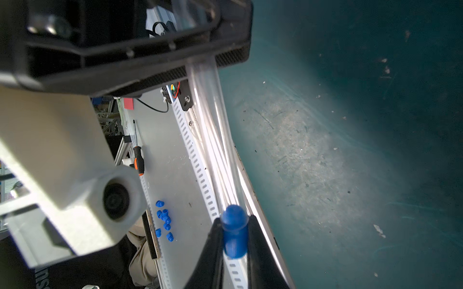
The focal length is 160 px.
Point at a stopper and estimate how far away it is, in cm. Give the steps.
Location: (234, 220)
Edge pixels: (223, 233), (247, 230)
Size in pixels = √((247 - 223)² + (233 - 230)²) = 24 px
Physical size ≈ 1.2 cm
Distance = focal length × physical size / size in pixels = 160 × 1.2 / 24 = 8.0 cm
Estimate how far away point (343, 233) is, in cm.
17.3
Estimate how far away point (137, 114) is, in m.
0.606
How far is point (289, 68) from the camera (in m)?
0.198
